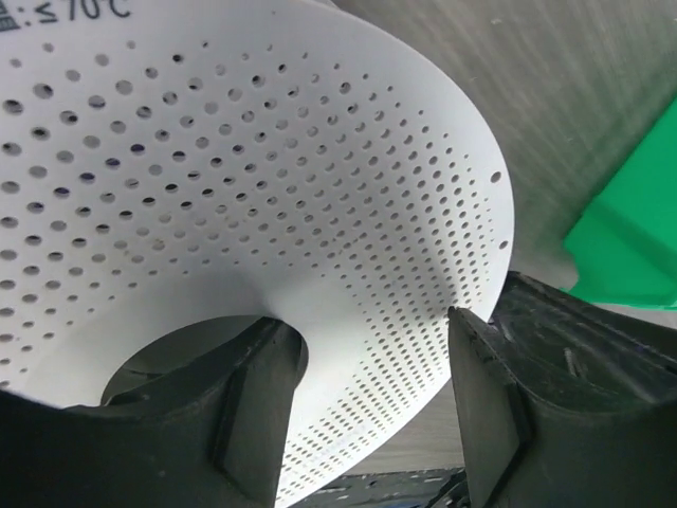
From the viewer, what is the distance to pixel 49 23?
70mm

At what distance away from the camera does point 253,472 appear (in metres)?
0.093

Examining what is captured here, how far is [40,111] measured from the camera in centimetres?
7.6

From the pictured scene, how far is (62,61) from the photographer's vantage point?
0.073 metres

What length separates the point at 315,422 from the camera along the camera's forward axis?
0.160 meters

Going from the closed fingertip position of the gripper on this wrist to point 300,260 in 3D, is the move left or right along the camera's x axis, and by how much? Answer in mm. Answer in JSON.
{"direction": "left", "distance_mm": 21}

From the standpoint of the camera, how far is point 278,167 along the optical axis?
97mm

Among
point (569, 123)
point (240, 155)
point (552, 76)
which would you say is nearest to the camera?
point (240, 155)

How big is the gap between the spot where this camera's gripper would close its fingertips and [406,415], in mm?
61

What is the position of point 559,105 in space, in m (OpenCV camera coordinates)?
(0.106, -0.071, 0.210)

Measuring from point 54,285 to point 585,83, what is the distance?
0.226m

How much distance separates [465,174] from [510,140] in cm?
11.2

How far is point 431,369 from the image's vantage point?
6.62 inches

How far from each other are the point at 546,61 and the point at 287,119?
0.500 feet

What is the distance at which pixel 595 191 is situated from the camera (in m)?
0.272

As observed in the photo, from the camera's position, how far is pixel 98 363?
0.110 m

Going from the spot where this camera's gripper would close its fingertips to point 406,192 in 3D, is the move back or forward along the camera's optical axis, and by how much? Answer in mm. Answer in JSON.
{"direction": "back", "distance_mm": 35}

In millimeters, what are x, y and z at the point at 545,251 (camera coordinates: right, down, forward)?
(137, -2, 291)

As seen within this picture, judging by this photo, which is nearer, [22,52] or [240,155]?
[22,52]

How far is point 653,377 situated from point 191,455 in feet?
0.509

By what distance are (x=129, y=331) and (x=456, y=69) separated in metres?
0.145

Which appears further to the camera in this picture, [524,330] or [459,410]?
[524,330]

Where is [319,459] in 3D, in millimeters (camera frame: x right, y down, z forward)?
(-7, 78, 174)

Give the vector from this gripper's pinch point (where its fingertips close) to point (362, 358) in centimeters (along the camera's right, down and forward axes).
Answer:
(-0.4, 1.5, -0.1)

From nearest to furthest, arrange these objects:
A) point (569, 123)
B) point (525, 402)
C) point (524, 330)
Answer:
point (525, 402) < point (524, 330) < point (569, 123)

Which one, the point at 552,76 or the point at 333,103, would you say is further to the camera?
the point at 552,76
